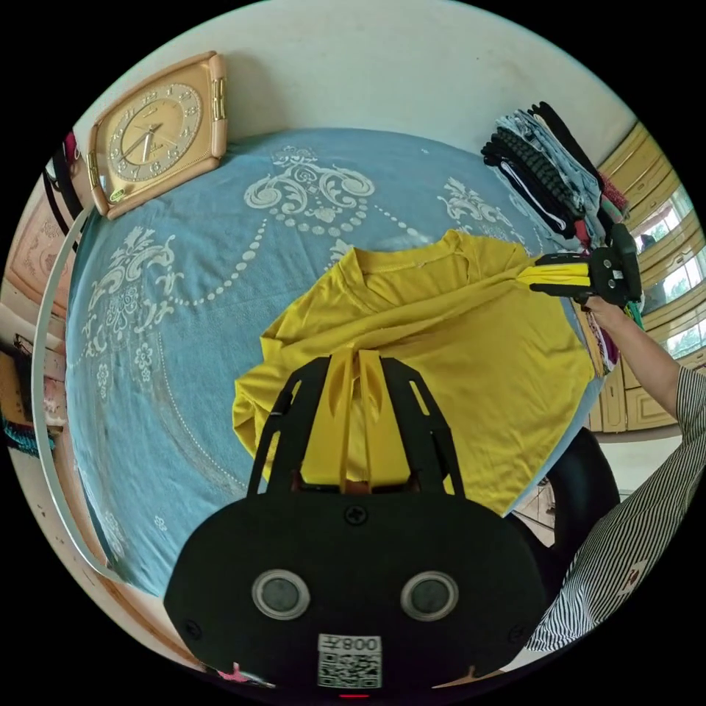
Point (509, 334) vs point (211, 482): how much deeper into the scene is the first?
It's 11.8 centimetres deeper.
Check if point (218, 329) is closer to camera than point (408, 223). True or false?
True.
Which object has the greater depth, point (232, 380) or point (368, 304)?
It's point (368, 304).
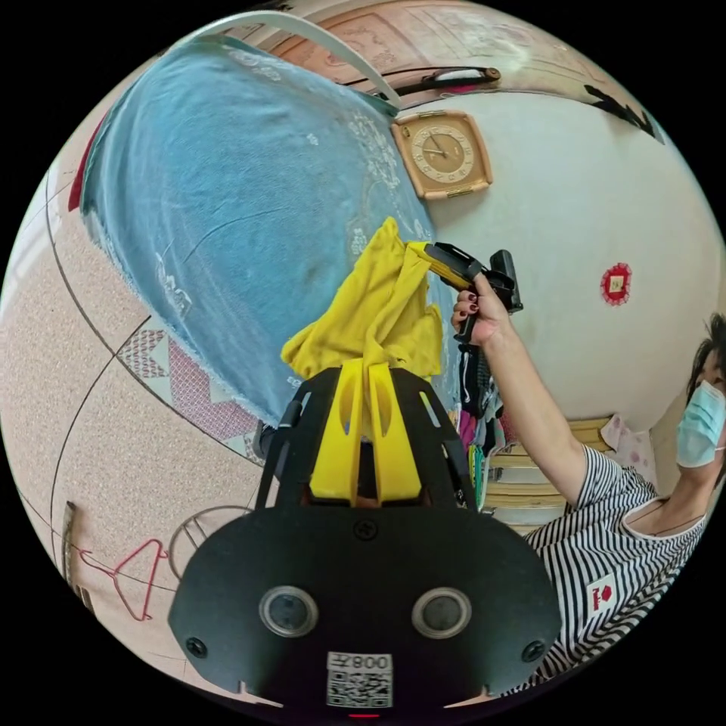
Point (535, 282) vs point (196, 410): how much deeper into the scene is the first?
It's 37.7 centimetres deeper.
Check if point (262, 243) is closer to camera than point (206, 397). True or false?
True.
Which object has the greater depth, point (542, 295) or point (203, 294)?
It's point (542, 295).
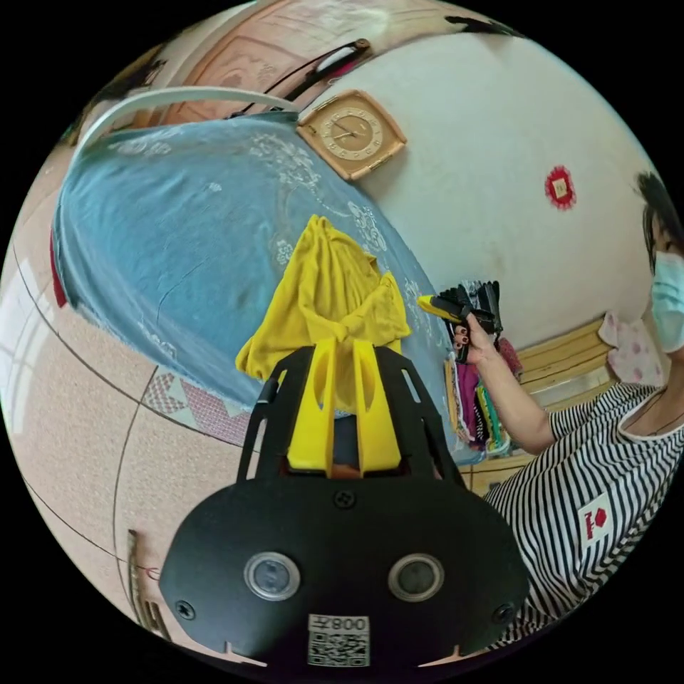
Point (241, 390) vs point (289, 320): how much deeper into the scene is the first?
It's 9.6 centimetres deeper.
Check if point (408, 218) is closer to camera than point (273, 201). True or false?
False.
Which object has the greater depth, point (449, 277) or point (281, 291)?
It's point (449, 277).
